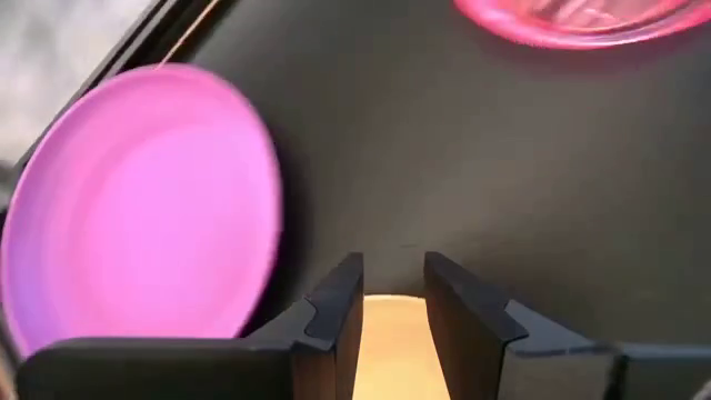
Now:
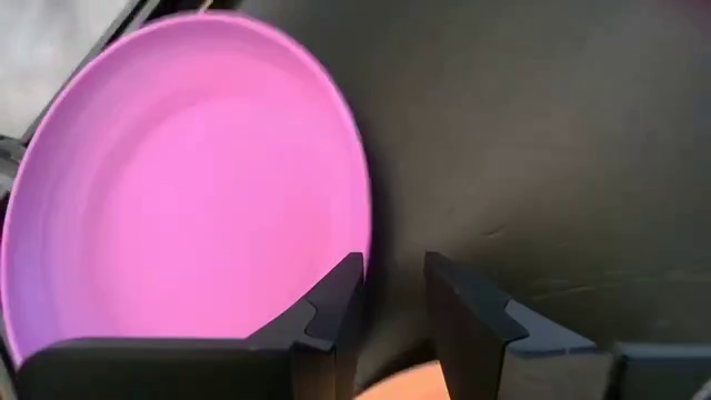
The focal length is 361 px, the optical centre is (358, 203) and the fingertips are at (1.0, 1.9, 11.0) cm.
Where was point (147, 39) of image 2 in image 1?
[118, 89]
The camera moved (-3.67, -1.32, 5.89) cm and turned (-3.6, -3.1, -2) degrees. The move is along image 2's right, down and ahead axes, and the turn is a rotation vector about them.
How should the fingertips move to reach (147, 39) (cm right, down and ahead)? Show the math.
In image 1: (118, 89)
Lens distortion: small
With the camera's turn undone = (118, 89) rotated by (3.6, 3.1, 2) degrees = (145, 60)
Parallax in y = 60 − 39 = 21 px
Pixels from centre = 60 − 203 = -143 px
Depth = (focal length × move down − pixels from centre × move ahead) ÷ parallax = (361 × (-1.32) − (-143) × 5.89) ÷ 21 = (-476.52 − (-842.27)) ÷ 21 = 365.75 ÷ 21 = 17.4 cm
Right of the camera ≈ -10.3 cm
Down from the camera ≈ -8.0 cm
Offset = (right, down, depth) − fingertips = (-10.3, -8.0, 17.4) − (1.0, 1.9, 11.0) = (-11.3, -9.9, 6.4) cm
Between the fingers? no
